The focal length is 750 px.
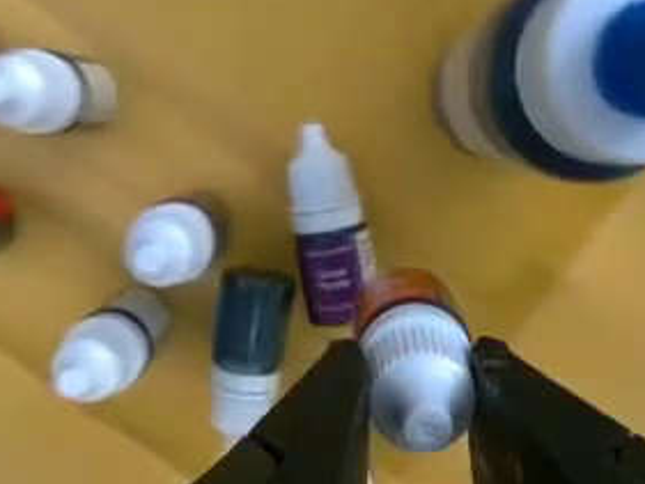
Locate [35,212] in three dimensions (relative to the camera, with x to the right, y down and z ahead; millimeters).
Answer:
(-75, -8, 196)

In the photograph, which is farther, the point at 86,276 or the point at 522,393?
the point at 86,276

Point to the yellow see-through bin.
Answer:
(182, 12)

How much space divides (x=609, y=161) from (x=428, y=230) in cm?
9.1

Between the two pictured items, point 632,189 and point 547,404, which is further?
point 632,189

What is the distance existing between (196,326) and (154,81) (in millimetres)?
64

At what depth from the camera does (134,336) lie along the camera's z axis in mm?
171

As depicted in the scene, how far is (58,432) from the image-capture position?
0.675 feet

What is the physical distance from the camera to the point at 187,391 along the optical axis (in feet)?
0.659

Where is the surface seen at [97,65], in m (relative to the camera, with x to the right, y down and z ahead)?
(-0.055, -0.043, 0.184)

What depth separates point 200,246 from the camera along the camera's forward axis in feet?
0.546

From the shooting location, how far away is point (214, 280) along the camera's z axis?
0.196 metres

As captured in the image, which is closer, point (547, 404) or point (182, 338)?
point (547, 404)

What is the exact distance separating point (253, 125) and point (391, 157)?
36 millimetres

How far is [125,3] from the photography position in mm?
188

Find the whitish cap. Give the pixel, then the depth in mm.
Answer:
[414,391], 92 mm

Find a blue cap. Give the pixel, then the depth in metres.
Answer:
[616,58], 0.087 metres

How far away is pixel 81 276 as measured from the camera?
0.198m

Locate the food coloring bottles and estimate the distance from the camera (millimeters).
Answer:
(26, 92), 151 millimeters

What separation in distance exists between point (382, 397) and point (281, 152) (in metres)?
0.107

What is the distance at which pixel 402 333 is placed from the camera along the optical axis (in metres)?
0.099
